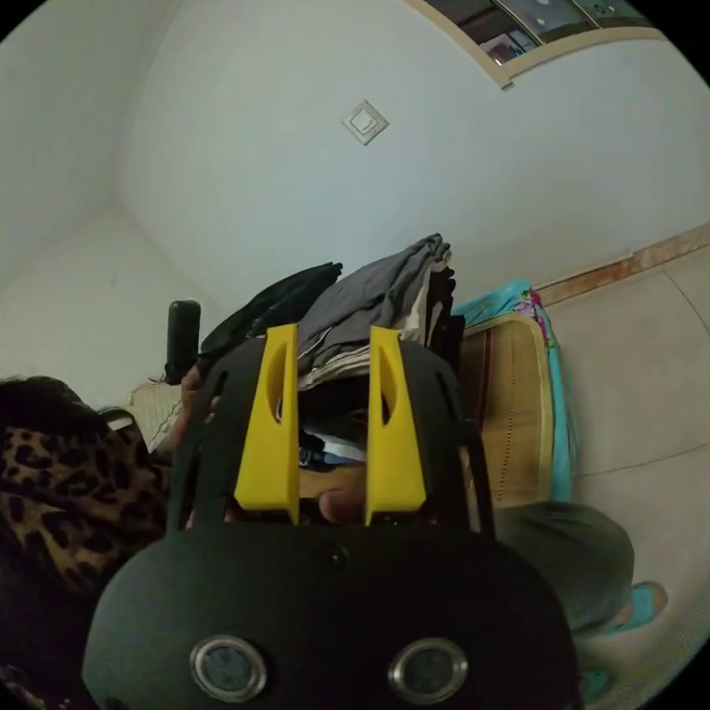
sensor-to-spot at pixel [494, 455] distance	40 cm
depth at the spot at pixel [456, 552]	4 cm
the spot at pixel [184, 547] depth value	4 cm
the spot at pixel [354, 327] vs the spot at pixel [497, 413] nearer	the spot at pixel [354, 327]
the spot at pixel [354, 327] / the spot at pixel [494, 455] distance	33 cm
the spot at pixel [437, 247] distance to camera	48 cm
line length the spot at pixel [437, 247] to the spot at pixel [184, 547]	55 cm
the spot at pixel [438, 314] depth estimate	50 cm
